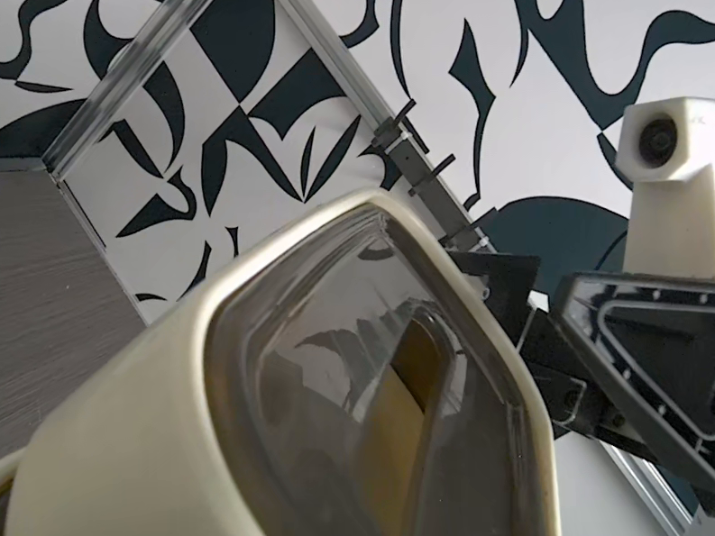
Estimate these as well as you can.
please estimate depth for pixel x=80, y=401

10.8 centimetres

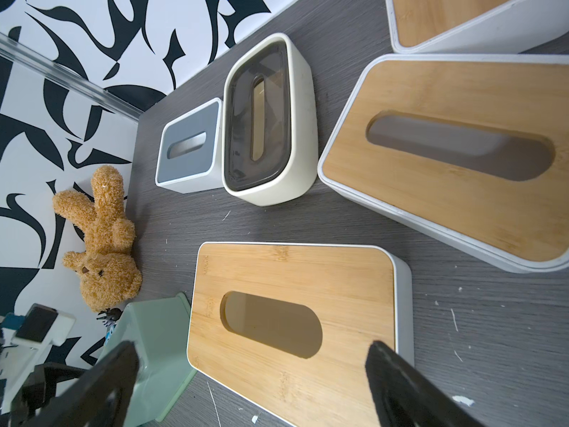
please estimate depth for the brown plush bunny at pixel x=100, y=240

52.2 centimetres

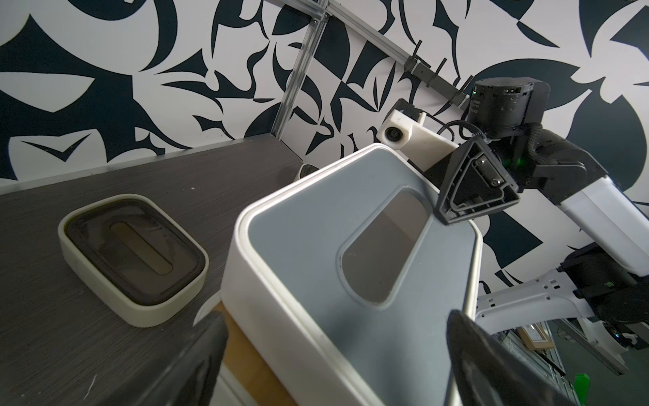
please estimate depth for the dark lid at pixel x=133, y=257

35.0 centimetres

